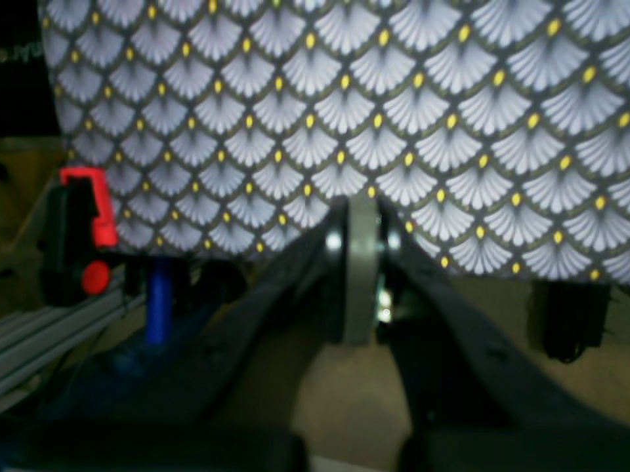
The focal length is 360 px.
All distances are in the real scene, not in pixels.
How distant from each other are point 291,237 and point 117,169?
131 millimetres

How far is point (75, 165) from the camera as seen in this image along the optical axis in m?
0.268

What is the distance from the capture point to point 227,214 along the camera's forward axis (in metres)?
0.241

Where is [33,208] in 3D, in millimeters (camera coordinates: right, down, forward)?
(-904, -87, 1251)

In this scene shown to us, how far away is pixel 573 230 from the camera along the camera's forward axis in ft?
0.563

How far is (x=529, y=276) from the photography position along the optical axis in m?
0.187

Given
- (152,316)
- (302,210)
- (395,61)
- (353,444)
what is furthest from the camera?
(353,444)

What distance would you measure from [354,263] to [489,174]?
0.124m

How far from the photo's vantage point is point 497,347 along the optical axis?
6.2 centimetres

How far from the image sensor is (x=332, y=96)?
19.5cm

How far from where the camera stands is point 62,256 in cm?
24.7

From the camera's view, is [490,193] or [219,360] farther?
[490,193]

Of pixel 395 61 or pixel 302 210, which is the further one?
pixel 302 210

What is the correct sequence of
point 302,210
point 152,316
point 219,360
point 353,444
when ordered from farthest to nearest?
point 353,444, point 152,316, point 302,210, point 219,360

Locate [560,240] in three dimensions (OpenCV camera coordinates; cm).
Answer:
(13.0, 0.3, 17.5)

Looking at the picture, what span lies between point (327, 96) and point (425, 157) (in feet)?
0.207

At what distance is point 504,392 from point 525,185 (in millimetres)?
154

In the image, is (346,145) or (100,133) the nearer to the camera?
(346,145)

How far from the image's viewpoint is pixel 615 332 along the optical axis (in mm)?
870

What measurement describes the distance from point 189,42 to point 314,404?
1.249 meters

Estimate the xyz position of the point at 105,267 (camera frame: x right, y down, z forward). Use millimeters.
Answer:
(-148, 23, 273)

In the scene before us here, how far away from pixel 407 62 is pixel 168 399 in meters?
0.179

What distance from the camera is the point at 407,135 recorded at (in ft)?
0.615
